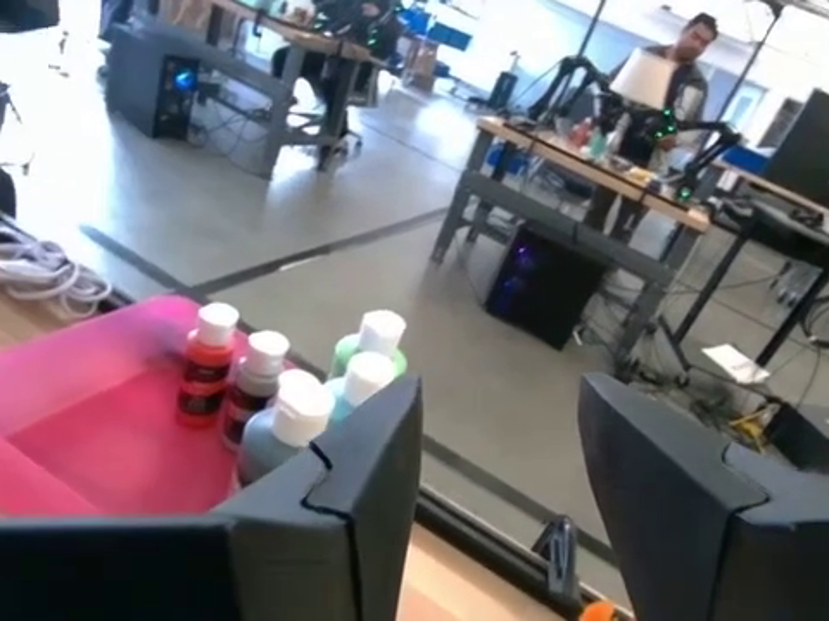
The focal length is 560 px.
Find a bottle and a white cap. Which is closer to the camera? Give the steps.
Bottle: pixel (253, 388), depth ~ 41.2 cm
White cap: pixel (372, 373), depth ~ 31.5 cm
Compare the depths: 31.5 < 41.2
Answer: white cap
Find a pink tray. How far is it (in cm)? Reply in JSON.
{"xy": [69, 445], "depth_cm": 39.0}
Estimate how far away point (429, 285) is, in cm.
289.4
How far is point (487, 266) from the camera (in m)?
3.370
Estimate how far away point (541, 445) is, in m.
2.082
